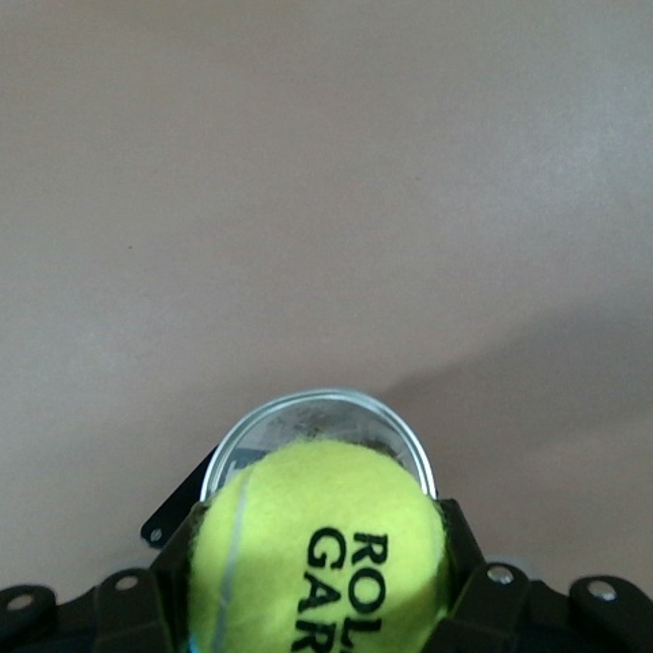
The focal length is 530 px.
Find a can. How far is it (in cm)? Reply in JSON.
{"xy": [327, 414], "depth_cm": 17.4}
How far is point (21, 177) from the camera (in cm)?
37.5
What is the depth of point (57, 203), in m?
0.37
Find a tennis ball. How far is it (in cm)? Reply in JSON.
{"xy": [319, 557], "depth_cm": 11.1}
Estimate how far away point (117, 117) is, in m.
0.36
